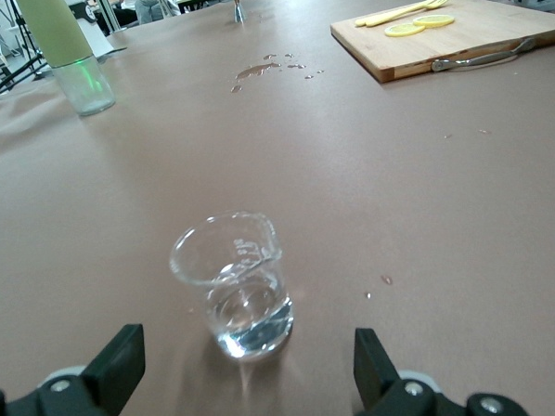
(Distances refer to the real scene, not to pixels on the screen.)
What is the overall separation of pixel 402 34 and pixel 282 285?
1.499 feet

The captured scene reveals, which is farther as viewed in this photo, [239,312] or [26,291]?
[26,291]

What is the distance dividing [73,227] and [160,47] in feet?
2.751

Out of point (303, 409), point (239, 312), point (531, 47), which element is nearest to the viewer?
point (303, 409)

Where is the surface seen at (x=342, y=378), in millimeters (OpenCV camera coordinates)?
(29, 76, 160)

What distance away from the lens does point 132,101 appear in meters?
0.612

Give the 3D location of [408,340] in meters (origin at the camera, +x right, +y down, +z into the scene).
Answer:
(0.061, 0.062, 0.167)

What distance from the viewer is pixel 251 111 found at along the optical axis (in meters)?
0.449

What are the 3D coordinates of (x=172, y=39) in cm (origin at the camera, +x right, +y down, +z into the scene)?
(-31.9, -51.0, 107.3)

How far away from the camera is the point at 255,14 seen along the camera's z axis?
43.46 inches

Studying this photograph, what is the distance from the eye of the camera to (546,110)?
30.2 cm

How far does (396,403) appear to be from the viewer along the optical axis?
0.326 feet

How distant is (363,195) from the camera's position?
26.3 centimetres

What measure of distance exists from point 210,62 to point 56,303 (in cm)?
59.4

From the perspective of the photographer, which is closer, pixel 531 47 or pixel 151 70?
pixel 531 47

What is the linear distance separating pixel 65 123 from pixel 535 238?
0.652 meters

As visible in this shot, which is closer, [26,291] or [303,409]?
[303,409]

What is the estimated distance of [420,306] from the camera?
18.0cm

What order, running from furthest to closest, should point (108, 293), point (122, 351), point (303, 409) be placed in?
point (108, 293)
point (303, 409)
point (122, 351)

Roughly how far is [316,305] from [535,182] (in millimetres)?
169

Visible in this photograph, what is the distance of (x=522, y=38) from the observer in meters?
0.408

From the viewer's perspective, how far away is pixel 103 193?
35.6 centimetres

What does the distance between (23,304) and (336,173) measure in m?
0.249
